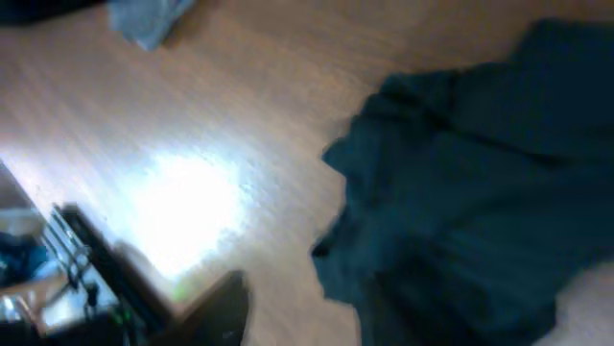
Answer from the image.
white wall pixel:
No white wall in view.
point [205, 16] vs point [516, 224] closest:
point [516, 224]
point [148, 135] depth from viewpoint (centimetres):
35
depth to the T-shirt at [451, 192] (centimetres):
19
